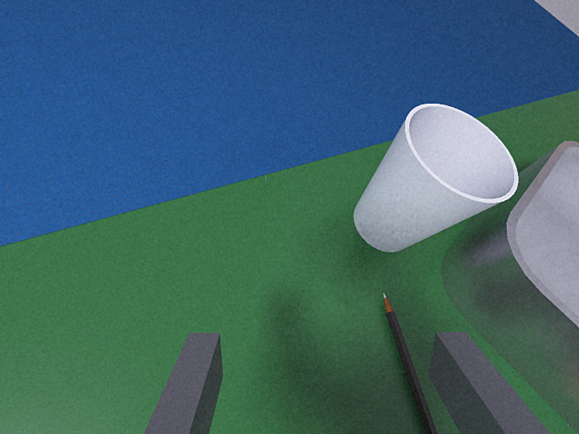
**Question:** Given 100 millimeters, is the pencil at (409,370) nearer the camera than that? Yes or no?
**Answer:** No.

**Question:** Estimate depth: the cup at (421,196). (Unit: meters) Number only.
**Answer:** 0.214

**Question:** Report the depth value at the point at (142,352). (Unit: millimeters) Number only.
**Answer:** 203

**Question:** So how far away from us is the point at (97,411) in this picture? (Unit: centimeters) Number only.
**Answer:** 18.3

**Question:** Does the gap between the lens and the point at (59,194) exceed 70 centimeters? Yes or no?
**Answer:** Yes.

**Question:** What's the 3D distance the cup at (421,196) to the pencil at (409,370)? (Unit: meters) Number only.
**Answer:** 0.130

